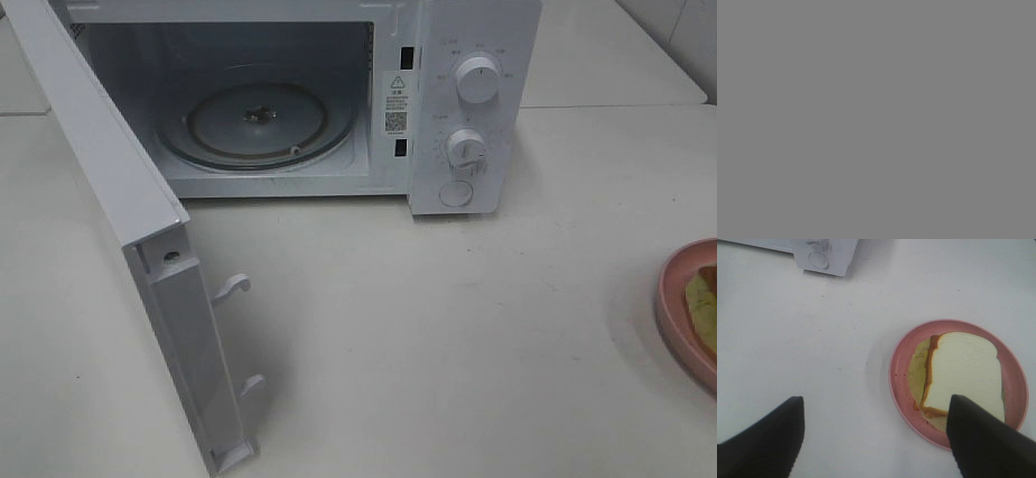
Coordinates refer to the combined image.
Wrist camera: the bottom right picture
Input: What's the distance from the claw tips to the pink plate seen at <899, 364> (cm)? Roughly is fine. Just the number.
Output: 28
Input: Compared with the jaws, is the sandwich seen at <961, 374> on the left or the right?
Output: right
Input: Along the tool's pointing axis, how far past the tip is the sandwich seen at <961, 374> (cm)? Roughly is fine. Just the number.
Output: 21
